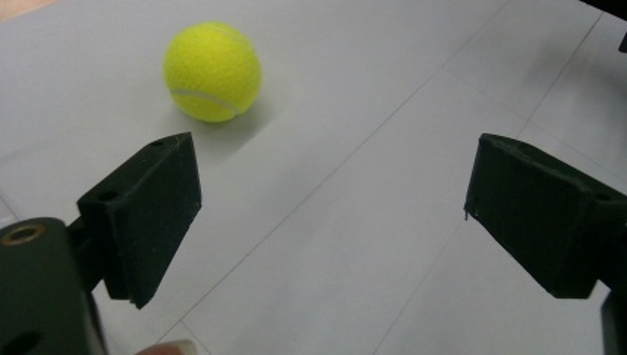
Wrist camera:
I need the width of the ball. 63 millimeters
